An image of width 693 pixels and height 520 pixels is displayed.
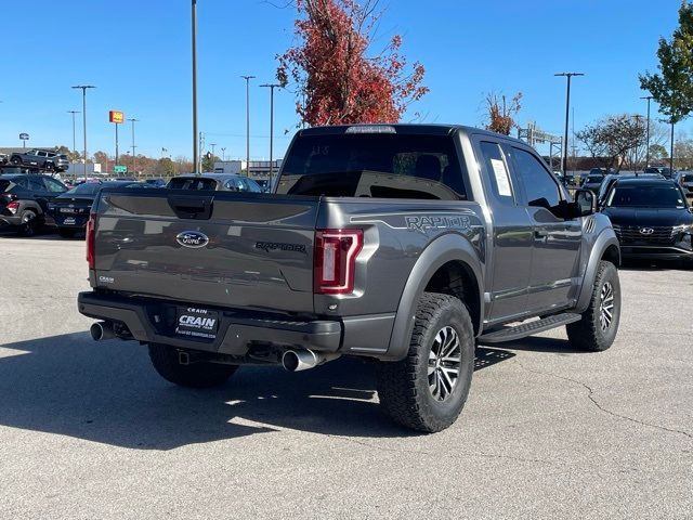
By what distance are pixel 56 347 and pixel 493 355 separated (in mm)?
4334

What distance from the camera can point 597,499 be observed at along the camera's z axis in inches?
159

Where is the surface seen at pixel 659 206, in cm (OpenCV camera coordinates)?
(643, -110, 1577)

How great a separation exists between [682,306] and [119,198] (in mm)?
8303

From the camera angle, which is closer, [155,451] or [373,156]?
[155,451]

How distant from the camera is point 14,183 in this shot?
21.4 metres

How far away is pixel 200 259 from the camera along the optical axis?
4.73 meters

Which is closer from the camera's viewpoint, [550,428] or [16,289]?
[550,428]

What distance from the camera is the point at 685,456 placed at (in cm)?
473

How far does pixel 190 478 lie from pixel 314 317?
3.72 feet

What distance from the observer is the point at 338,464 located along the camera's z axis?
179 inches

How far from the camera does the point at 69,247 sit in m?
18.7

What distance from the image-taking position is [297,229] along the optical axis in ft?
14.4

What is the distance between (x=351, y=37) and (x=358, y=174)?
12898 mm

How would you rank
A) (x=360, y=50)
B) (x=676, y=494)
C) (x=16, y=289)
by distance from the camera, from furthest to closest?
(x=360, y=50) → (x=16, y=289) → (x=676, y=494)

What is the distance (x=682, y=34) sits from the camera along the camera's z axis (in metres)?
26.8

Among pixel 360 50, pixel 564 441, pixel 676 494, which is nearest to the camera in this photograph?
pixel 676 494

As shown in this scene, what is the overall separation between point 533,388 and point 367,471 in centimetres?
238

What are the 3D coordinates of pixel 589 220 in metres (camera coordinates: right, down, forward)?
(2.37, -0.39, 7.50)

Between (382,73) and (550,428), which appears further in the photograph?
(382,73)

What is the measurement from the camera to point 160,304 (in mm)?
4977

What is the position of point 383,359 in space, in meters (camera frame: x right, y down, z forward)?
(0.23, 0.60, 4.66)

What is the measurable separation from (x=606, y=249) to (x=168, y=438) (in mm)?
4999
